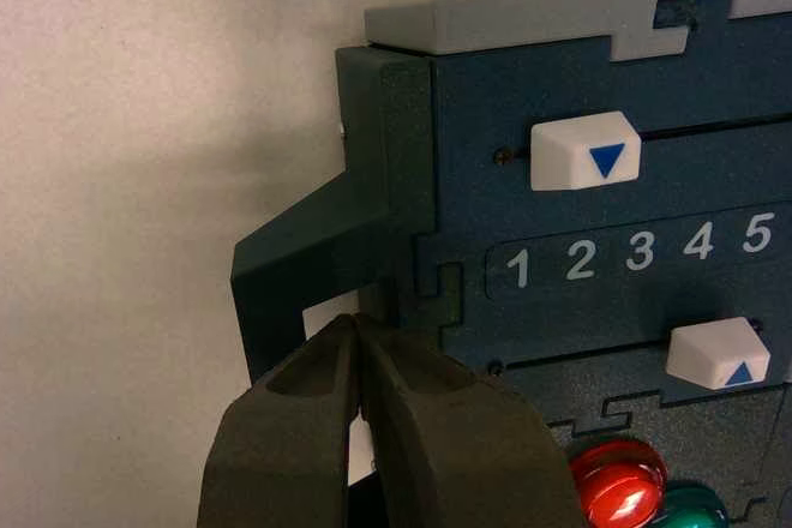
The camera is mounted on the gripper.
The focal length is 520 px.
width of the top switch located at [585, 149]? 1.3cm
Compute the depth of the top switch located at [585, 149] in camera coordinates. 9.0cm
